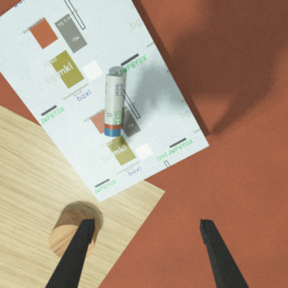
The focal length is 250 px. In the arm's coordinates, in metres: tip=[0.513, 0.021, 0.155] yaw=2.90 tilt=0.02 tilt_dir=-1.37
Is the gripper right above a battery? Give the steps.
Battery: at (113, 104)
Going straight down, the gripper lands at: (148, 173)
Offset right in the image ≈ -0.028 m
Offset up in the image ≈ 0.068 m
Image right, in the arm's axes = (cos(yaw), sin(yaw)) = (cos(2.90), sin(2.90)) = (-0.971, 0.239)
Image up, in the arm's axes = (-sin(yaw), cos(yaw)) = (-0.239, -0.971)
Move = offset right · image right + offset up · image up = -0.028 · (-0.971, 0.239) + 0.068 · (-0.239, -0.971) = (0.011, -0.073) m
Target = tip + move = (0.513, 0.021) + (0.011, -0.073) = (0.524, -0.052) m
Length of the move = √(0.011² + (-0.073)²) = 0.074 m
Lined up (within 0.02 m)? 0.074 ≥ 0.02, so no
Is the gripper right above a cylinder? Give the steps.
Cylinder: at (68, 230)
Going straight down, the gripper lands at: (148, 173)
Offset right in the image ≈ -0.079 m
Offset up in the image ≈ -0.057 m
Image right, in the arm's axes = (cos(yaw), sin(yaw)) = (cos(2.90), sin(2.90)) = (-0.971, 0.239)
Image up, in the arm's axes = (-sin(yaw), cos(yaw)) = (-0.239, -0.971)
Move = offset right · image right + offset up · image up = -0.079 · (-0.971, 0.239) + (-0.057) · (-0.239, -0.971) = (0.090, 0.036) m
Target = tip + move = (0.513, 0.021) + (0.090, 0.036) = (0.603, 0.057) m
Length of the move = √(0.090² + 0.036²) = 0.097 m
Lined up (within 0.02 m)? 0.097 ≥ 0.02, so no
